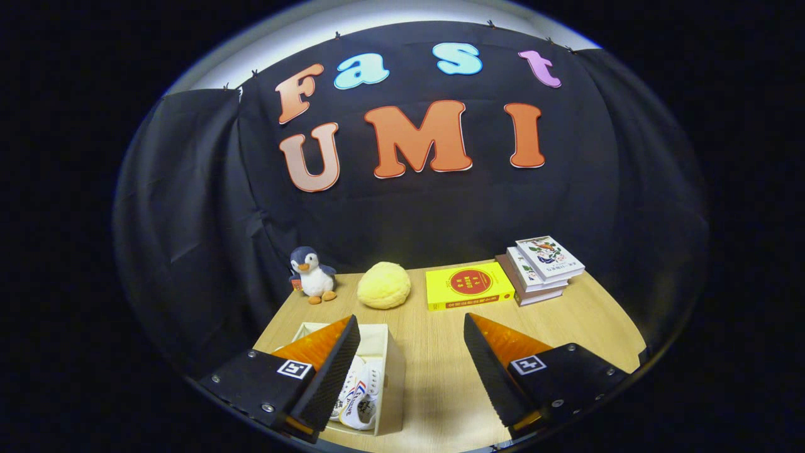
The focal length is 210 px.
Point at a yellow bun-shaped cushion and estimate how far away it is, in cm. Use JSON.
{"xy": [384, 285], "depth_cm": 56.3}
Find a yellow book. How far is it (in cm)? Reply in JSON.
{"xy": [468, 285], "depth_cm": 58.9}
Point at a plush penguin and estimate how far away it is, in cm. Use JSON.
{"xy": [311, 272], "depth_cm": 63.0}
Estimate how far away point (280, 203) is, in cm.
85.1
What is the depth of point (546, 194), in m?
0.696
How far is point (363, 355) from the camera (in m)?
0.382
